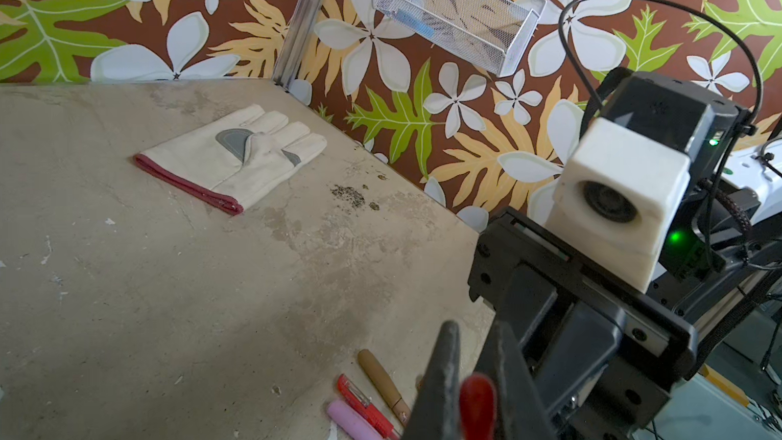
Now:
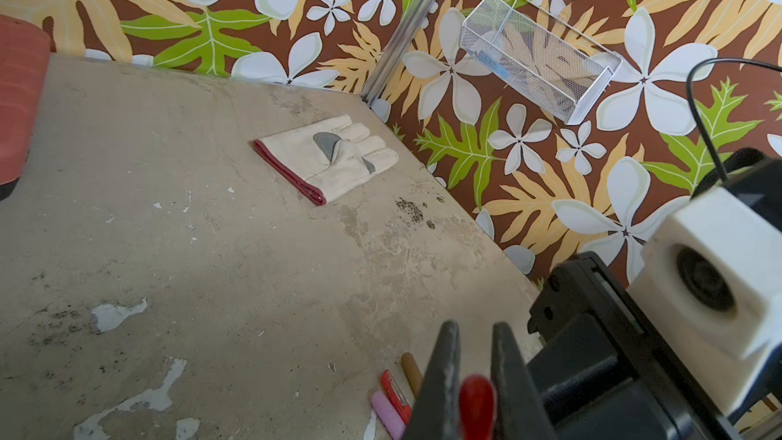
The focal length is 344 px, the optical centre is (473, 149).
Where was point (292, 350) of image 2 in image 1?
[223, 386]
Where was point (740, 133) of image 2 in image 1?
[663, 59]
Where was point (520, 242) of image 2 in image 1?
[472, 203]
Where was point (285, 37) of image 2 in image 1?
[155, 22]
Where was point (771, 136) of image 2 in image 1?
[690, 58]
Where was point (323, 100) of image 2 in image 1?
[224, 91]
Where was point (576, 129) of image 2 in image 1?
[510, 79]
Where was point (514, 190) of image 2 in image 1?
[458, 153]
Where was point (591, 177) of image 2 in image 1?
[531, 125]
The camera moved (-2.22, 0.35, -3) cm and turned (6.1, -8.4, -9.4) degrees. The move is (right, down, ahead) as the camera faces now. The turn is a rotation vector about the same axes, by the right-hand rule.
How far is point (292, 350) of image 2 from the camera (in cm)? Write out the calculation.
Match in image 1: (223, 386)
Lens distortion: small, but non-square pixels can throw off triangulation
Depth ~ 31.5 cm
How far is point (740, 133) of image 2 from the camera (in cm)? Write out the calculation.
Match in image 1: (663, 59)
Lens distortion: small
Corrected for the turn = (663, 59) rotated by (-6.1, 8.4, 9.4) degrees = (741, 129)
Shift in y = 129 - 133 = -4 px, too small to triangulate
Depth ~ 59.1 cm
